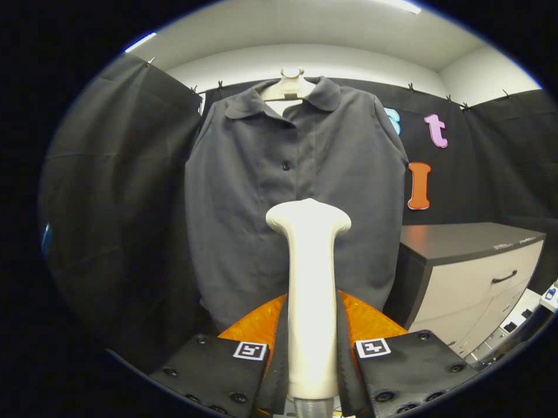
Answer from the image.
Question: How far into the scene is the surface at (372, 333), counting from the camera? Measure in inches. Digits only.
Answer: 2.7

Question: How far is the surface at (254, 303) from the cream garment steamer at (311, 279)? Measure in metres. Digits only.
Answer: 0.311

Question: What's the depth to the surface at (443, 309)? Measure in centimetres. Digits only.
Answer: 22.2

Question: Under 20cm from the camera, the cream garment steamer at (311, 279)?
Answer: yes

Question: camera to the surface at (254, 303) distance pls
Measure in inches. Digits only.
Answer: 14.0

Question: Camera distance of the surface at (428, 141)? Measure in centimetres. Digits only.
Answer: 90.3

